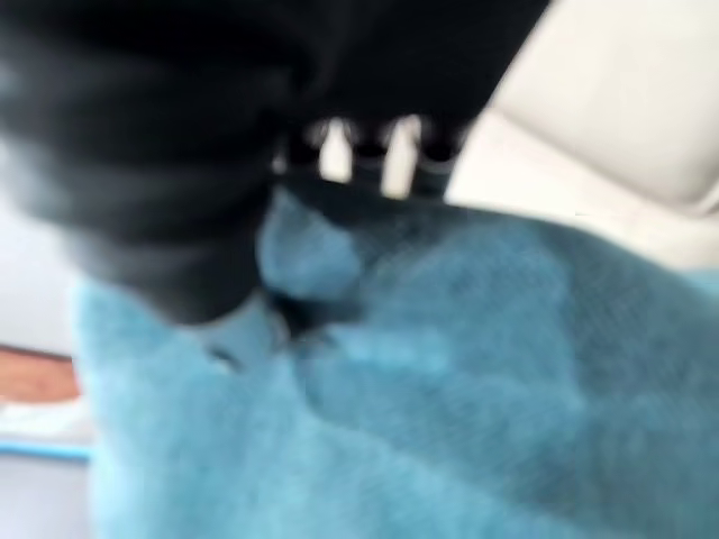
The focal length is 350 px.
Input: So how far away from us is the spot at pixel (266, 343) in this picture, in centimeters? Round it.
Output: About 9 cm
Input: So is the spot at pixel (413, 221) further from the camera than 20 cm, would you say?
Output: No
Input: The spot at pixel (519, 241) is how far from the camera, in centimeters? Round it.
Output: About 9 cm
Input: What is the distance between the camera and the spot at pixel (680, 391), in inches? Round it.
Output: About 3 in
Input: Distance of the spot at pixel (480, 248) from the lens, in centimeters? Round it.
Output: About 9 cm
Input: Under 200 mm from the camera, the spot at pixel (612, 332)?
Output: Yes
